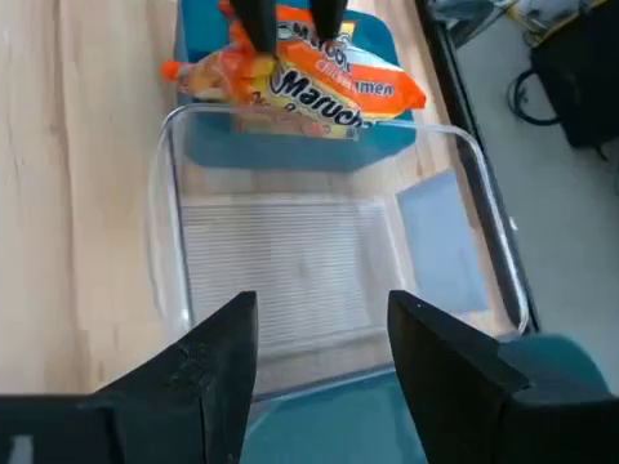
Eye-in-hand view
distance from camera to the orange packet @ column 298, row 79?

It's about 21.6 centimetres away.

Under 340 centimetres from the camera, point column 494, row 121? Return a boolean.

true

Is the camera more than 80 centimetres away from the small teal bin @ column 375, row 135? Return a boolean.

false

